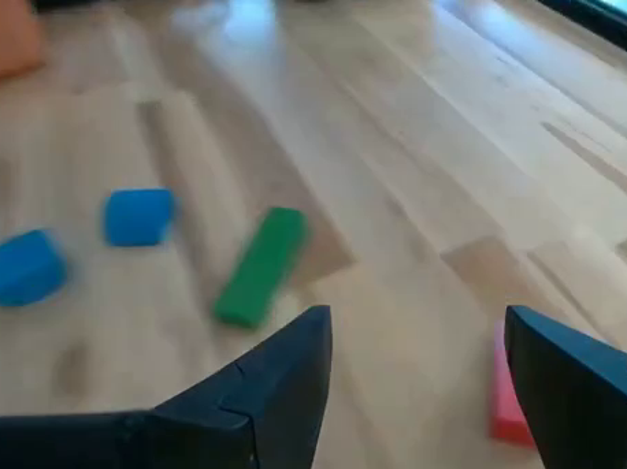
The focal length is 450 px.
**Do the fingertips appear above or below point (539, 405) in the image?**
above

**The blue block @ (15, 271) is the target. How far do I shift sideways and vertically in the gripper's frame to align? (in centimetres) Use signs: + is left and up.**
[20.0, -3.6]

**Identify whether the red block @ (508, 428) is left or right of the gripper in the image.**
right

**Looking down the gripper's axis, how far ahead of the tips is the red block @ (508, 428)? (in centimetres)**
5.0

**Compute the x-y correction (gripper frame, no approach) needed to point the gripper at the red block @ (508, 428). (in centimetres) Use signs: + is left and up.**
[-4.2, -8.0]

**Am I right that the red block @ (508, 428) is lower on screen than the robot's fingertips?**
yes

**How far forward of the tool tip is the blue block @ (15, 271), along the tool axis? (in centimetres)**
11.3

